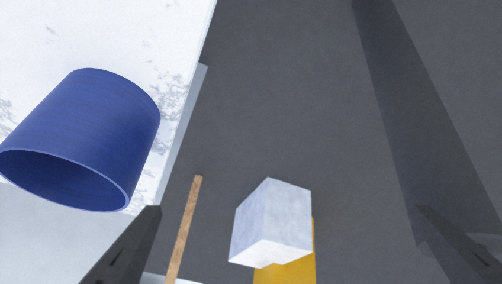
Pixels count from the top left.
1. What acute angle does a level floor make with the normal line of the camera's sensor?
38°
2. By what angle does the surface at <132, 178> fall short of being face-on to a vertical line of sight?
89°
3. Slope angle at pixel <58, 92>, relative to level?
88°
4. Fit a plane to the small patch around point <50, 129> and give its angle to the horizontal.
88°
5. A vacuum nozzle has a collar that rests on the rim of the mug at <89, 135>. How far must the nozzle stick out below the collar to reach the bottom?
6.6 cm
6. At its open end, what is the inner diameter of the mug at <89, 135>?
7.5 cm
